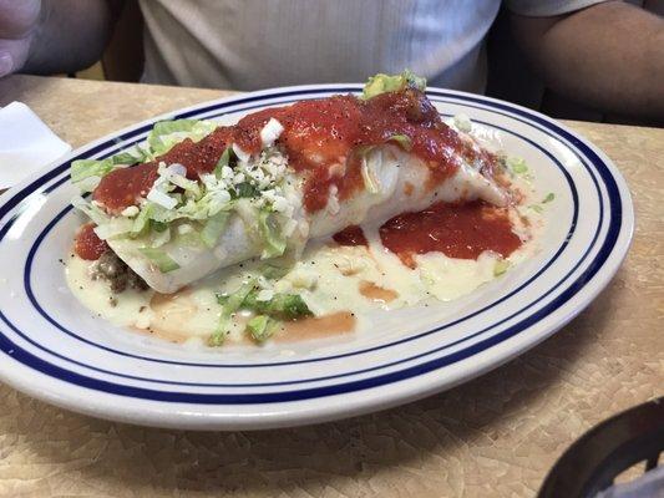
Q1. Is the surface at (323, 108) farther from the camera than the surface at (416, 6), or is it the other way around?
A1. The farther one is the surface at (416, 6).

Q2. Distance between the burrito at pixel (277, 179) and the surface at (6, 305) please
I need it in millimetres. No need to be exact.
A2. 134 mm or so.

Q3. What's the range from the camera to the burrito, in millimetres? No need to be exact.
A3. Roughly 506 mm.

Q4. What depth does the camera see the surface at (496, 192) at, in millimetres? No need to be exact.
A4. It's about 543 mm away.

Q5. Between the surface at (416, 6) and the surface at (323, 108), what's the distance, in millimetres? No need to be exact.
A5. About 163 mm apart.

